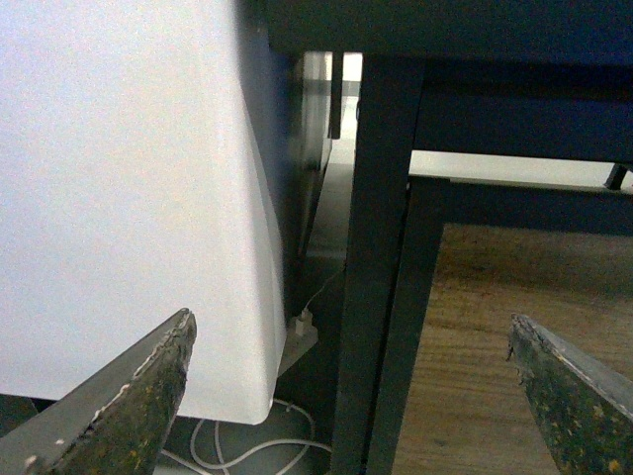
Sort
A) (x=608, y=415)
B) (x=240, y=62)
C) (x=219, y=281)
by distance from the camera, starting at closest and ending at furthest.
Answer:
(x=608, y=415), (x=240, y=62), (x=219, y=281)

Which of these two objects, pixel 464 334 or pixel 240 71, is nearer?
pixel 240 71

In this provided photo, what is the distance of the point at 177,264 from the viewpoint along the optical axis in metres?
0.276

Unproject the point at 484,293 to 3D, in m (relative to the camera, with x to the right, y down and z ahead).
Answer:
(0.139, 0.043, 0.323)

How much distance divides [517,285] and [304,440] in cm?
53.7

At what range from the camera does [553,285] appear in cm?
31.4

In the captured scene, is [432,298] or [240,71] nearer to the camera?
[240,71]

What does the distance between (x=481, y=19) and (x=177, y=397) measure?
188 millimetres

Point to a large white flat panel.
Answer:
[119,198]

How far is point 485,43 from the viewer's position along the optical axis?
0.178 metres

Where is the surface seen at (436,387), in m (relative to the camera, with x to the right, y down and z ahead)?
(0.122, 0.147, 0.395)

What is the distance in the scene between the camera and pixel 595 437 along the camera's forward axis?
0.239ft

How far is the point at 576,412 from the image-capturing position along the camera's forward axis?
7.7 centimetres

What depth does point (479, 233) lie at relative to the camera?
11.51 inches

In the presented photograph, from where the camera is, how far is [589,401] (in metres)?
0.074

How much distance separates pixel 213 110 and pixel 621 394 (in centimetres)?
20.7

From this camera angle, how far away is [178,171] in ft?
0.771

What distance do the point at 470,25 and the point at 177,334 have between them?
17.6cm

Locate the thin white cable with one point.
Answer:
[240, 458]
